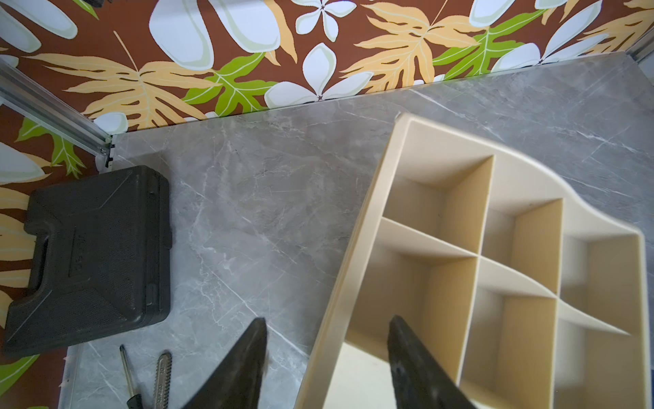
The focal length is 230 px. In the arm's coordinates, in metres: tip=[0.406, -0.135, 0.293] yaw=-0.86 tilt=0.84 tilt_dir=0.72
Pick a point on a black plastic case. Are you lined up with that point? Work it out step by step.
Black plastic case: pixel (92, 255)
Spot straight below the gripper: (328, 306)
Gap right in the picture: about -0.338 m
Gap up in the picture: about 0.065 m
Picture right, in the arm's axes = (cos(yaw), sin(yaw)) = (cos(-0.86), sin(-0.86)) = (0.652, -0.758)
Picture up, in the arm's axes = (-sin(yaw), cos(yaw)) = (0.758, 0.652)
Move = gap right * picture right + gap up * picture up = -0.338 * (0.652, -0.758) + 0.065 * (0.758, 0.652) = (-0.171, 0.299) m
Goal = tip + move = (0.406, -0.135) + (-0.171, 0.299) = (0.235, 0.164) m
Distance to move = sqrt((-0.171)^2 + 0.299^2) = 0.344 m
Lined up (within 0.02 m)? 0.344 >= 0.02, so no
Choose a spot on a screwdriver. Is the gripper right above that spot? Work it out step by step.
Screwdriver: pixel (127, 375)
Spot straight below the gripper: (328, 306)
Gap right in the picture: about -0.291 m
Gap up in the picture: about -0.086 m
Picture right, in the arm's axes = (cos(yaw), sin(yaw)) = (cos(-0.86), sin(-0.86)) = (0.652, -0.758)
Picture up, in the arm's axes = (-sin(yaw), cos(yaw)) = (0.758, 0.652)
Move = gap right * picture right + gap up * picture up = -0.291 * (0.652, -0.758) + (-0.086) * (0.758, 0.652) = (-0.255, 0.165) m
Goal = tip + move = (0.406, -0.135) + (-0.255, 0.165) = (0.151, 0.030) m
Distance to move = sqrt((-0.255)^2 + 0.165^2) = 0.304 m
Lined up (within 0.02 m)? 0.304 >= 0.02, so no
